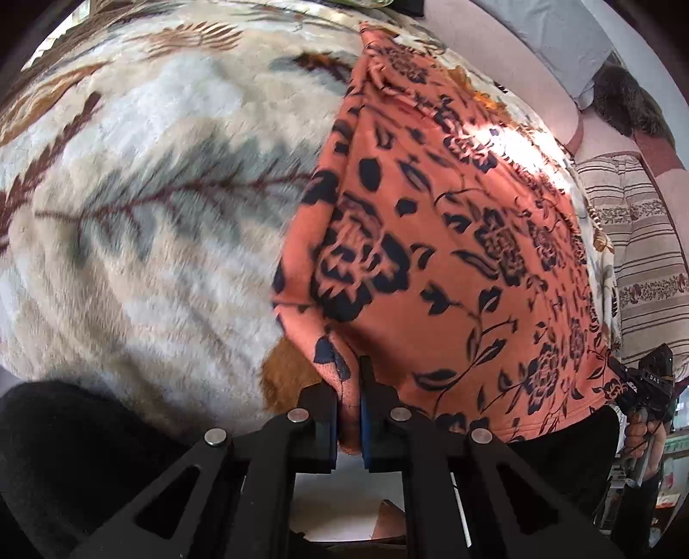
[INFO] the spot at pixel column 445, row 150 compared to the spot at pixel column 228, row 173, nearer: The spot at pixel column 228, row 173
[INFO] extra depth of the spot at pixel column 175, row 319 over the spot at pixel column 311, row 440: 3 centimeters
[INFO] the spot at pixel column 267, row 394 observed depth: 12 centimeters
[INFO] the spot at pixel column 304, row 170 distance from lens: 13 centimeters
